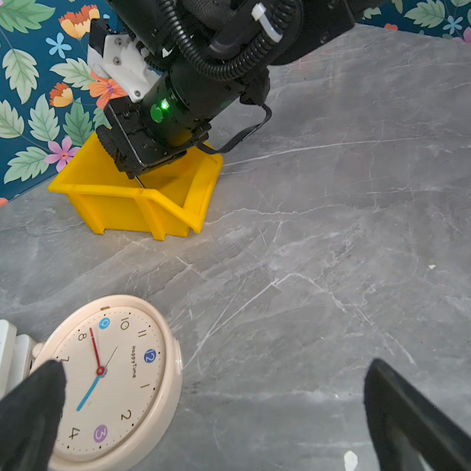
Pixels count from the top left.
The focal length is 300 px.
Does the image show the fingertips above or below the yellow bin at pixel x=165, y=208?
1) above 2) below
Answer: 2) below
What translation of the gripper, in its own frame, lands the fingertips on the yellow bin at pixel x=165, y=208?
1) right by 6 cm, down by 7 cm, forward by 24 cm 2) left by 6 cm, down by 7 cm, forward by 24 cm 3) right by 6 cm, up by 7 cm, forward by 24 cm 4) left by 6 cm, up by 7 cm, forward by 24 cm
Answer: 2) left by 6 cm, down by 7 cm, forward by 24 cm
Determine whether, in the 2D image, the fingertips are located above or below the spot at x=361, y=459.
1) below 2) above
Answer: 2) above
